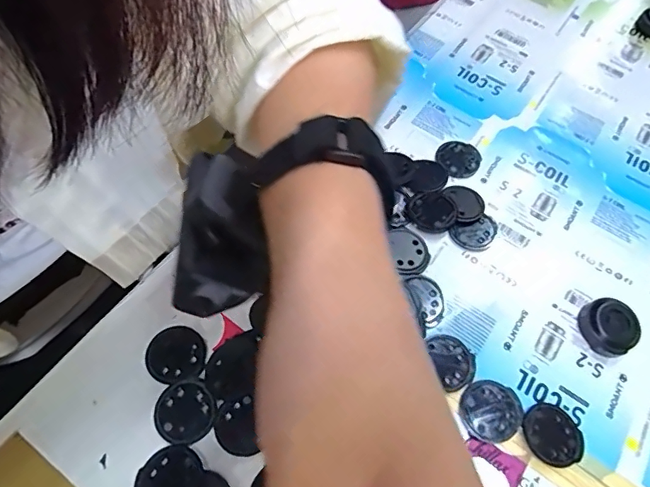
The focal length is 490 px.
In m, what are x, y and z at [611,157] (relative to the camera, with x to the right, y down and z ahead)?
(0.206, -0.062, 0.348)

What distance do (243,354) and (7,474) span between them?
114 mm

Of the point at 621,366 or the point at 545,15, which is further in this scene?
the point at 545,15

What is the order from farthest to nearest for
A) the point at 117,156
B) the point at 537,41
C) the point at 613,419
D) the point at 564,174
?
the point at 537,41
the point at 564,174
the point at 613,419
the point at 117,156

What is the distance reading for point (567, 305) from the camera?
28.4 centimetres

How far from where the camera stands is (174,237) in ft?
0.920

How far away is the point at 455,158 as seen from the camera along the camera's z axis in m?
0.333

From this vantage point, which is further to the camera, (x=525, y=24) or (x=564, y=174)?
(x=525, y=24)

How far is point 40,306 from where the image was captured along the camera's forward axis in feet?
0.951

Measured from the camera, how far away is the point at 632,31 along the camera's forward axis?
1.383 feet

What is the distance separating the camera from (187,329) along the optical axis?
0.261 meters

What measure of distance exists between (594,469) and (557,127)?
9.06 inches

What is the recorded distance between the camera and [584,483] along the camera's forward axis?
0.788 ft

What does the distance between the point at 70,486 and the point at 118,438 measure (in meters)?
0.026

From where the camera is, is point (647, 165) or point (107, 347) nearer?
point (107, 347)

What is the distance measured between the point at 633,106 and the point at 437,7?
0.178 m

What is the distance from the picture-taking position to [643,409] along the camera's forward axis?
10.25 inches

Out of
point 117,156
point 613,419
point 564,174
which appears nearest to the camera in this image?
point 117,156

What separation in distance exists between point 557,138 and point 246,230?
0.268 meters

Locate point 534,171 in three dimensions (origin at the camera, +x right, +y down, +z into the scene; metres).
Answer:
(0.145, -0.050, 0.335)

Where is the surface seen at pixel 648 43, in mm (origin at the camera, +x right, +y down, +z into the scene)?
(278, -172, 414)

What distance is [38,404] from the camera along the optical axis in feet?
0.777

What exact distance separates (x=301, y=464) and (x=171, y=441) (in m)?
0.152
